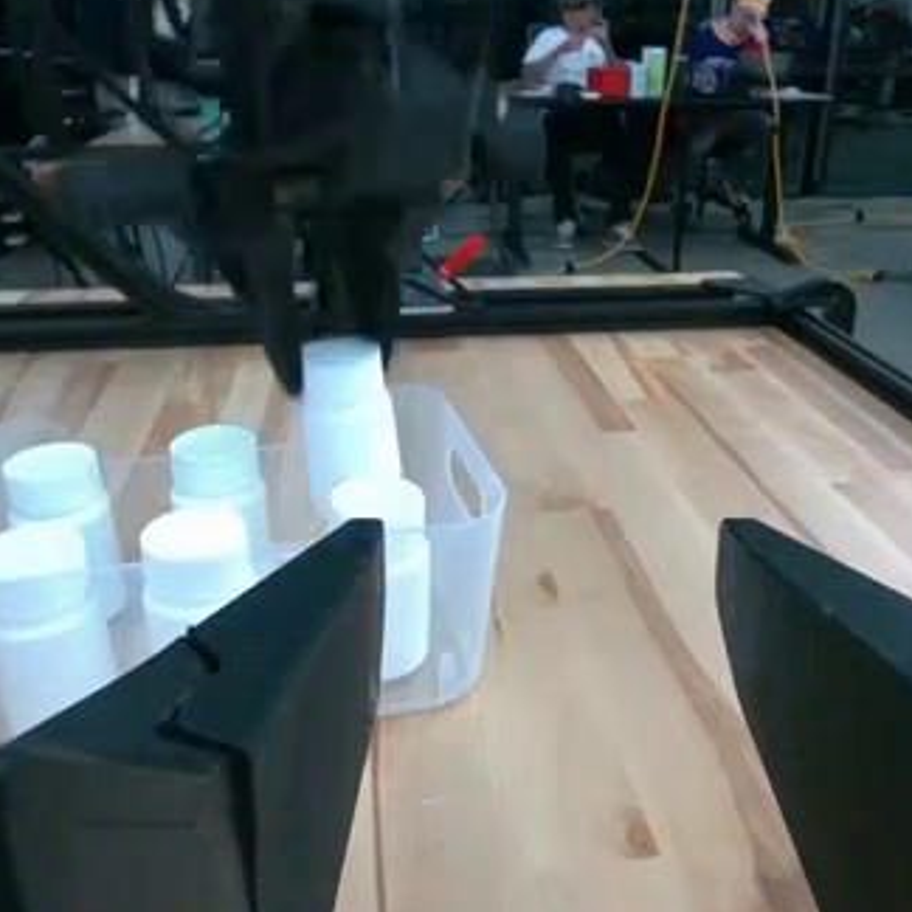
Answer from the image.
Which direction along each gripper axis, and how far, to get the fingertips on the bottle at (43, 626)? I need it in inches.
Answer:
left 5.8 inches, down 4.1 inches, forward 5.8 inches
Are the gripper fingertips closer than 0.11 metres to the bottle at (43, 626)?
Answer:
no
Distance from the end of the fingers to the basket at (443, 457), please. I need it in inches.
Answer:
12.1 inches
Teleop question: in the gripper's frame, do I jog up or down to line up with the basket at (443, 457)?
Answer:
down
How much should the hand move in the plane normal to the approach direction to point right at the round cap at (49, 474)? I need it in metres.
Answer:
left 0.150 metres, down 0.064 metres
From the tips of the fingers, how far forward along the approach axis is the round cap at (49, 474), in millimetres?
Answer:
172 millimetres
